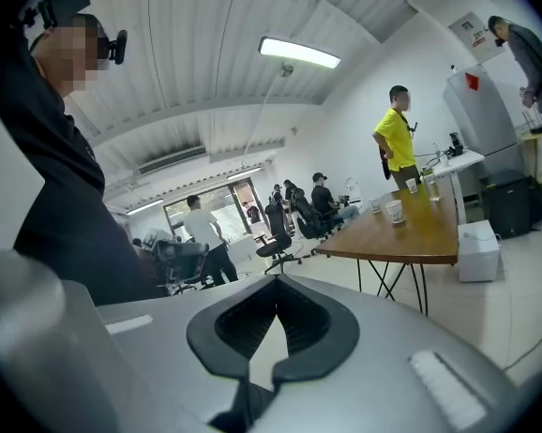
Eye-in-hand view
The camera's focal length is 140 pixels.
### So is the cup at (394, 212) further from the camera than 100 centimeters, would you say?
No

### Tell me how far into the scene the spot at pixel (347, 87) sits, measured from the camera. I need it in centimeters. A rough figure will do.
Around 173 centimeters.

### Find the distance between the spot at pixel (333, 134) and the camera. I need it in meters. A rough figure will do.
It's roughly 2.49 meters from the lens.

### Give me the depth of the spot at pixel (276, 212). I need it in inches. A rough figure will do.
92 inches.

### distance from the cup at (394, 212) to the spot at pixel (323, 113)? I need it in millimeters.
~2974 millimeters

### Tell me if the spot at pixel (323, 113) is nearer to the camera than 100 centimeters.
No

